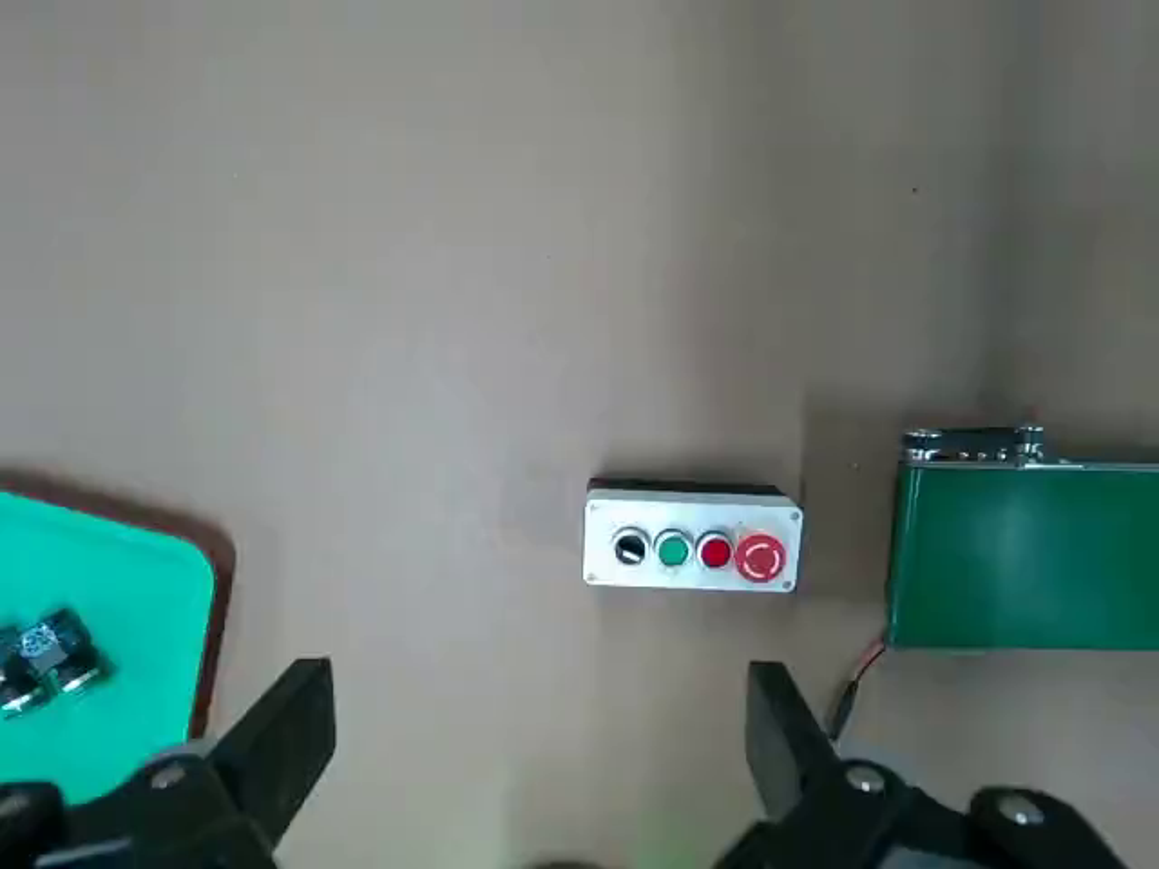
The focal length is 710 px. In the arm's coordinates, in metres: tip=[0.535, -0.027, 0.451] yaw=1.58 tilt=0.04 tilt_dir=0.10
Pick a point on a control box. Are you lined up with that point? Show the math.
Control box: pixel (654, 534)
Spot straight below the gripper: (579, 414)
Gap right in the picture ≈ 0.059 m
Gap up in the picture ≈ -0.087 m
Picture right, in the arm's axes = (cos(yaw), sin(yaw)) = (cos(1.58), sin(1.58)) = (-0.009, 1.000)
Picture up, in the arm's axes = (-sin(yaw), cos(yaw)) = (-1.000, -0.009)
Move = gap right × picture right + gap up × picture up = 0.059 × (-0.009, 1.000) + (-0.087) × (-1.000, -0.009) = (0.086, 0.060) m
Target = tip + move = (0.535, -0.027) + (0.086, 0.060) = (0.621, 0.033) m
Length of the move = √(0.086² + 0.060²) = 0.105 m
Lined up (within 0.02 m)? 0.105 ≥ 0.02, so no
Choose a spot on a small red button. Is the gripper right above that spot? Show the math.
Small red button: pixel (763, 556)
Spot straight below the gripper: (579, 414)
Gap right in the picture ≈ 0.141 m
Gap up in the picture ≈ -0.100 m
Picture right, in the arm's axes = (cos(yaw), sin(yaw)) = (cos(1.58), sin(1.58)) = (-0.009, 1.000)
Picture up, in the arm's axes = (-sin(yaw), cos(yaw)) = (-1.000, -0.009)
Move = gap right × picture right + gap up × picture up = 0.141 × (-0.009, 1.000) + (-0.100) × (-1.000, -0.009) = (0.099, 0.142) m
Target = tip + move = (0.535, -0.027) + (0.099, 0.142) = (0.634, 0.115) m
Length of the move = √(0.099² + 0.142²) = 0.173 m
Lined up (within 0.02 m)? 0.173 ≥ 0.02, so no
